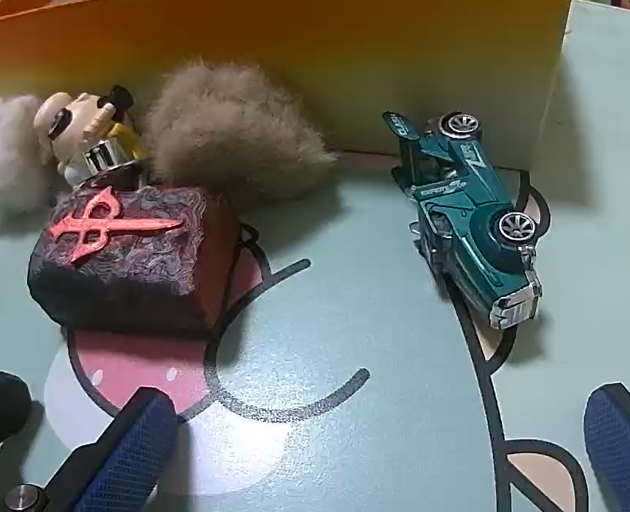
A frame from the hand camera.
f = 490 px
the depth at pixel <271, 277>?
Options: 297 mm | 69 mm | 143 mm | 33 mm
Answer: 143 mm
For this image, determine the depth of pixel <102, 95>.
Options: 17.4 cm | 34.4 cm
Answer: 17.4 cm
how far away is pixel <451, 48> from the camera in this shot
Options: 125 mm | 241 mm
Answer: 125 mm
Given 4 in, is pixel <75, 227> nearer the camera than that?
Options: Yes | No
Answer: No
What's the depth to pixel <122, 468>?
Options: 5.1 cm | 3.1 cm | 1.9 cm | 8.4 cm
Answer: 8.4 cm
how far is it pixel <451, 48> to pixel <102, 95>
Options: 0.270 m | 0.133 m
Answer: 0.133 m
